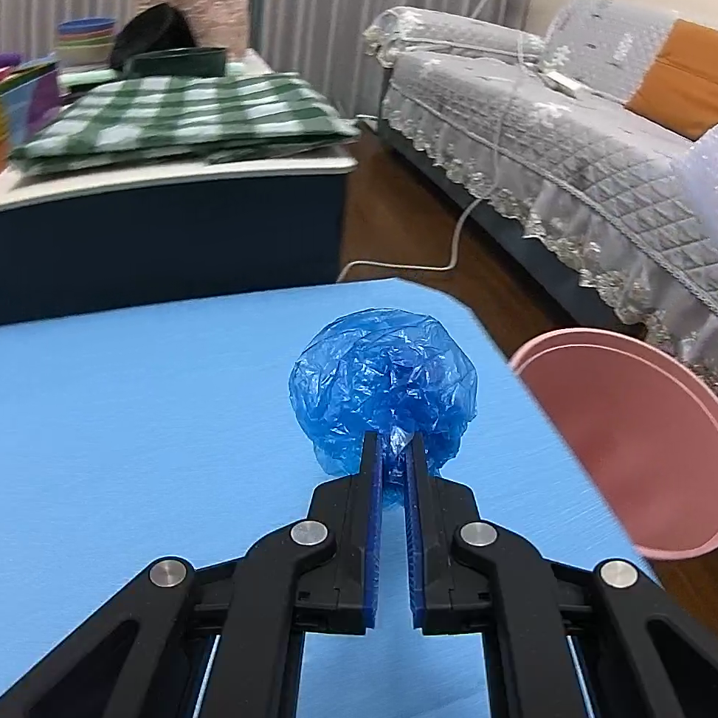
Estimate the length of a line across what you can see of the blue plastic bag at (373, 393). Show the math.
Real size: about 5.8 cm
Edges: (289, 391), (476, 397)
Size in the image = sqrt((476 - 289)^2 + (397 - 391)^2) = 187 px
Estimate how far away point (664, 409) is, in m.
0.42
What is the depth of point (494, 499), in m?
0.23
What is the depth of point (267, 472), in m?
0.22
